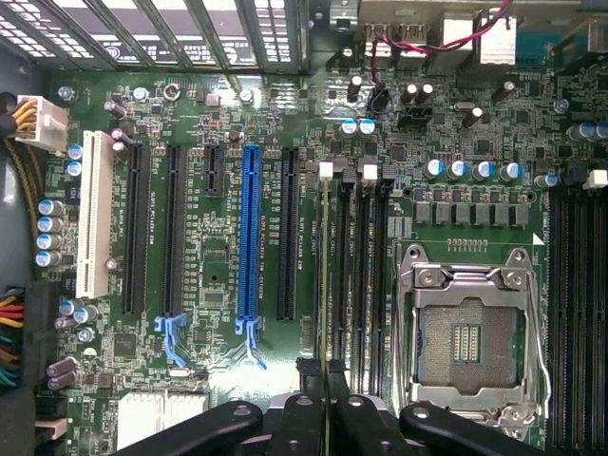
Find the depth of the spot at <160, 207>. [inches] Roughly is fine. 8 in
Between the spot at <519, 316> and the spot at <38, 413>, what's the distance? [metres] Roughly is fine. 0.26 m
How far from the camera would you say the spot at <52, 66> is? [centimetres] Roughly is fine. 20 cm
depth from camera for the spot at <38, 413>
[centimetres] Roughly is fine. 19 cm
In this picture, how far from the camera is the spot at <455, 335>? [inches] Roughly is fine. 8 in
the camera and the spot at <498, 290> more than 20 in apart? No
